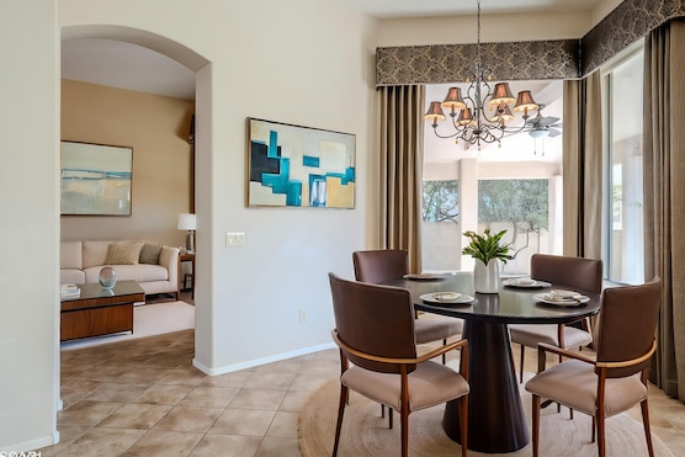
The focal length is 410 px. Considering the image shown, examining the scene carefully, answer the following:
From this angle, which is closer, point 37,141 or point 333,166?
point 37,141

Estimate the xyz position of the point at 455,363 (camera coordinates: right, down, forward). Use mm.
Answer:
(922, 1112, 3433)

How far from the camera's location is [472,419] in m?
2.22

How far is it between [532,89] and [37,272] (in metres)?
5.03

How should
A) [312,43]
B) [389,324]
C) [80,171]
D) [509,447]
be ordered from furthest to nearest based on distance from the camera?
[80,171], [312,43], [509,447], [389,324]

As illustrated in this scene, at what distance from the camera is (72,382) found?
9.48ft

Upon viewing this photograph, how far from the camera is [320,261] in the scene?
374 cm

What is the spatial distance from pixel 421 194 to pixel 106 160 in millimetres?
4888

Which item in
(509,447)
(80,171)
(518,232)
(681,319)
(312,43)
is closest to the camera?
(509,447)

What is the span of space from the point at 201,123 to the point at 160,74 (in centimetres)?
314

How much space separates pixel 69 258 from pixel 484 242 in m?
5.47

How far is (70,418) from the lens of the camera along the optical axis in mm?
2375

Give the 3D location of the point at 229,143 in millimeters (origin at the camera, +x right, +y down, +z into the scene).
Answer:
(-885, -667, 3132)

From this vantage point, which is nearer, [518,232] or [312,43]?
[312,43]

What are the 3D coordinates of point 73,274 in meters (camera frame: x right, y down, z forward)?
(-3.51, 0.59, 5.15)

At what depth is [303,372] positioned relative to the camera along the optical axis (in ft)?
10.5

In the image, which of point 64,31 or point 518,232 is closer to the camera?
point 64,31

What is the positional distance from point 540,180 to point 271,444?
7325mm

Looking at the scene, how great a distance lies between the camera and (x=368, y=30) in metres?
4.04

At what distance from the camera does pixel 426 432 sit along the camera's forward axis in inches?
92.5

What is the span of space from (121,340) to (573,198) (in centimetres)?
456

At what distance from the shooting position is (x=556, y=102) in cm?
591

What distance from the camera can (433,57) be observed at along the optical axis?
399cm
